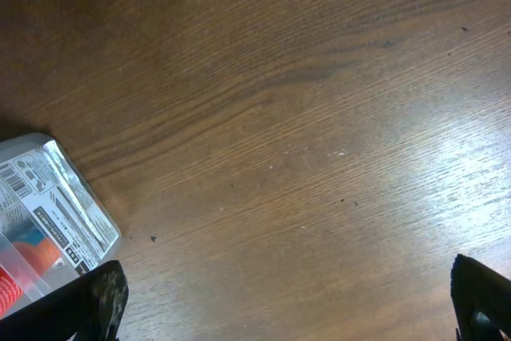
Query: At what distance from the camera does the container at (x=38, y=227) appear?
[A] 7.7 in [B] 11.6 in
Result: A
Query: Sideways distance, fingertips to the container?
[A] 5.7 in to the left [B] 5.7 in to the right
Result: A
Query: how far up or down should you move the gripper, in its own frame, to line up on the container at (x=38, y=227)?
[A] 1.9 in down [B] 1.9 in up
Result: A
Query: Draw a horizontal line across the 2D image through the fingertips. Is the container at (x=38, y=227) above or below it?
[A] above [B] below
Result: A
